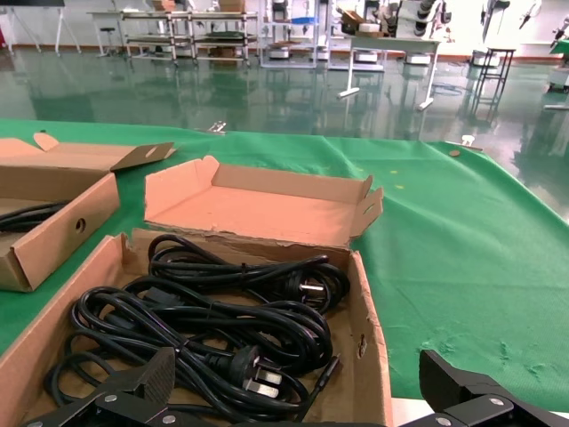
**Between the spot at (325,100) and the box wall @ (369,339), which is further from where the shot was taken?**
The spot at (325,100)

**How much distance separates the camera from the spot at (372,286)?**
Roughly 34.7 cm

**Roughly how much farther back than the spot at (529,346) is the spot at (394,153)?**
Roughly 36.2 cm

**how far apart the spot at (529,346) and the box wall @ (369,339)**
Roughly 15.4 cm

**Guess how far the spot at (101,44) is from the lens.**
Roughly 517.8 cm

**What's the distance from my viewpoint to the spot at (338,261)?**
Roughly 32.7 cm

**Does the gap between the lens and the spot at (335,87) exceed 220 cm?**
Yes

